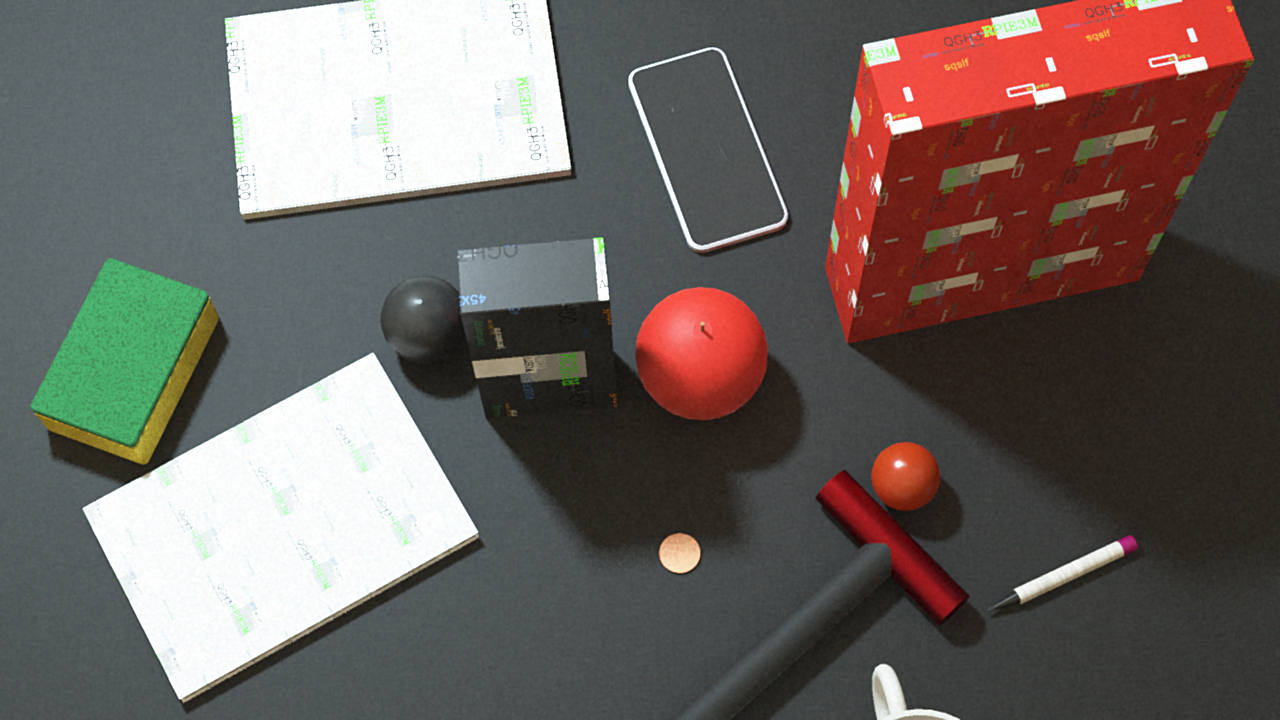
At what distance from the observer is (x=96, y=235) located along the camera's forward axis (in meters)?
1.366

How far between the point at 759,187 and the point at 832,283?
0.282 feet

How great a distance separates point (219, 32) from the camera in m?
1.425

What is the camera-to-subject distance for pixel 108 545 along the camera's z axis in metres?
1.273

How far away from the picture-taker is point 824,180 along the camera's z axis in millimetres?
1375

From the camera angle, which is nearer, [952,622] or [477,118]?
[952,622]

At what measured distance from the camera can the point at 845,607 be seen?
1.241 metres

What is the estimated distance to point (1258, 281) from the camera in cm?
134.2

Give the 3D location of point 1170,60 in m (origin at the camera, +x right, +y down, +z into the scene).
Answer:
(0.282, -0.159, 1.077)

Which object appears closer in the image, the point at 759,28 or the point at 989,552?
the point at 989,552

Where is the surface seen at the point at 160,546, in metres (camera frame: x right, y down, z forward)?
(-0.301, 0.117, 1.272)

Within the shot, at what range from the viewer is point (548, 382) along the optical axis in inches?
49.77

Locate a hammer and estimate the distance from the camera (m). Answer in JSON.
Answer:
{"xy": [833, 599], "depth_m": 1.238}

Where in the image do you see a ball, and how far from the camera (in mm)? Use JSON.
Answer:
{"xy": [423, 319], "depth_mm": 1281}

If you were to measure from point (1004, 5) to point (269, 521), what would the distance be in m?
0.621

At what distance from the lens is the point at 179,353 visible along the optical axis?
1292 mm

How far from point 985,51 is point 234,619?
1.872 ft

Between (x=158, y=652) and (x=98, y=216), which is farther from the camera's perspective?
(x=98, y=216)

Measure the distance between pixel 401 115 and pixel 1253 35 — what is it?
0.595 meters
